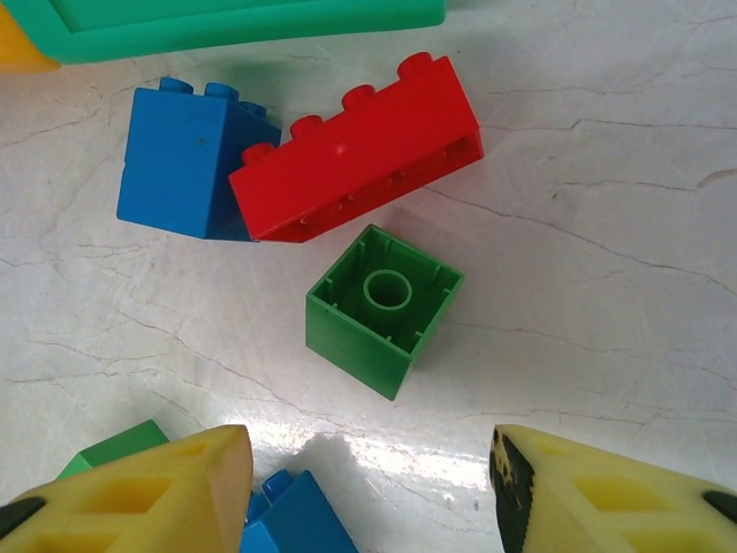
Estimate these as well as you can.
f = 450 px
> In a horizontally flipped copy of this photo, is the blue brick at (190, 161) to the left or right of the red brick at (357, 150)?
Right.
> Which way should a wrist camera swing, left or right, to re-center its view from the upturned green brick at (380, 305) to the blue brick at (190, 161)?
Left.
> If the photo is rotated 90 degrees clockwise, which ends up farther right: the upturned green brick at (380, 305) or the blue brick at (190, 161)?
The blue brick.
